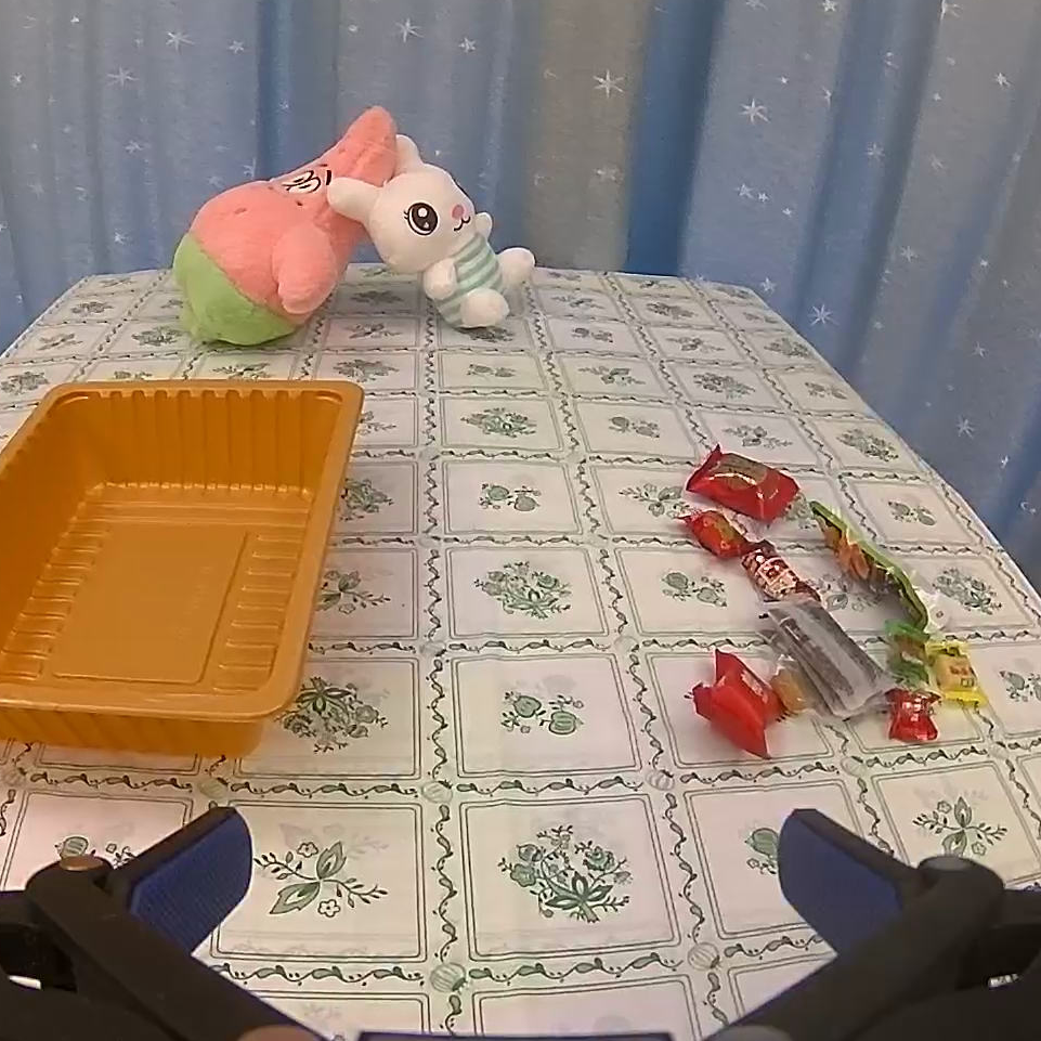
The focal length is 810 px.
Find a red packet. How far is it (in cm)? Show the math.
Pixel: (728, 479)
Opposite edges: (698, 467), (789, 503)
Apparent span = √((789 − 698)² + (503 − 467)²) = 98 px
Physical span ≈ 6.6 cm
Depth = focal length × physical span ÷ apparent span = 810 × 6.6 ÷ 98 = 54.6 cm
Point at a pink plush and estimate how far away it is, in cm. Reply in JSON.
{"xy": [276, 239], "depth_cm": 57.8}
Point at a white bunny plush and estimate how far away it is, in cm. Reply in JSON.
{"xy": [427, 230], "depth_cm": 62.5}
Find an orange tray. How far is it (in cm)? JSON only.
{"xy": [119, 591], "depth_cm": 42.0}
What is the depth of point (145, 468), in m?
0.488
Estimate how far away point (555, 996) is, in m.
0.285
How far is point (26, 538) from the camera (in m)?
0.408
